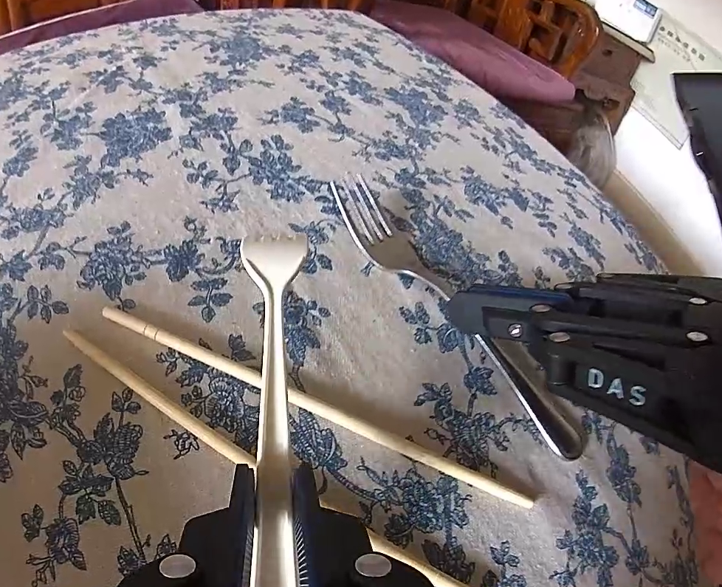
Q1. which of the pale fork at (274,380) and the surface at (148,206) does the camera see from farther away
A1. The farther one is the surface at (148,206).

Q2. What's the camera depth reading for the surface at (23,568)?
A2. 9.8 cm.

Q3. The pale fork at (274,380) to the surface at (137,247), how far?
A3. Around 10.8 cm.

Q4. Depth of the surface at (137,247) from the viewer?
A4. It's roughly 19.7 cm from the lens.

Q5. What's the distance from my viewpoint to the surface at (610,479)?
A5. Approximately 18.2 cm.

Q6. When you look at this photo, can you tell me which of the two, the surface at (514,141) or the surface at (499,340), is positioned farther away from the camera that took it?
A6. The surface at (514,141) sits farther back.

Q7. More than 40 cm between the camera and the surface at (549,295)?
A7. No

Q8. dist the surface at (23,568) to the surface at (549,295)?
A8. It comes to 22.4 cm.

